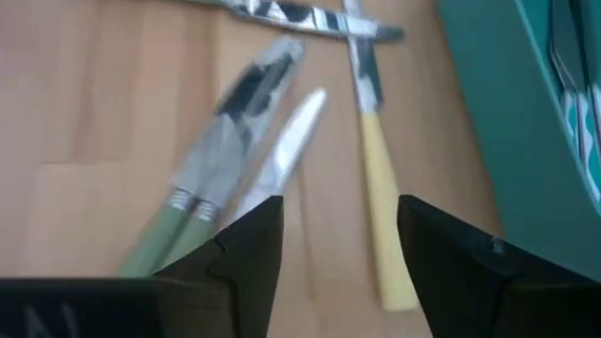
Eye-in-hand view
[request] Which vertical rule-of-thirds line is the pale yellow handle farther from: left or right?
[reply] Left
[request] Suppose you stand behind the camera facing the same way. Which shoulder, left or right, is the pale yellow handle farther from?
[reply] Left
